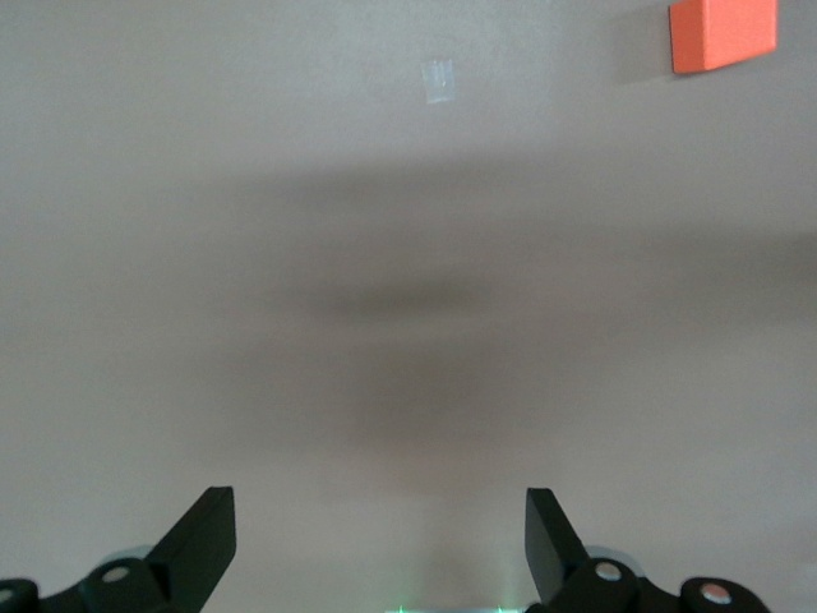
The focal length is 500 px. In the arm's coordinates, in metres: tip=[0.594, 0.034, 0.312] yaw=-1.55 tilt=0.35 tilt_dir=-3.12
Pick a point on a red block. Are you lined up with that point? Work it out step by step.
Red block: pixel (716, 32)
Spot straight below the gripper: (399, 234)
Gap right in the image ≈ 0.228 m
Gap up in the image ≈ 0.153 m
Image right, in the arm's axes = (cos(yaw), sin(yaw)) = (cos(-1.55), sin(-1.55)) = (0.021, -1.000)
Image up, in the arm's axes = (-sin(yaw), cos(yaw)) = (1.000, 0.021)
Move = gap right × image right + gap up × image up = 0.228 × (0.021, -1.000) + 0.153 × (1.000, 0.021) = (0.158, -0.225) m
Target = tip + move = (0.594, 0.034) + (0.158, -0.225) = (0.752, -0.191) m
Length of the move = √(0.158² + (-0.225)²) = 0.275 m
Lined up (within 0.02 m)? 0.275 ≥ 0.02, so no
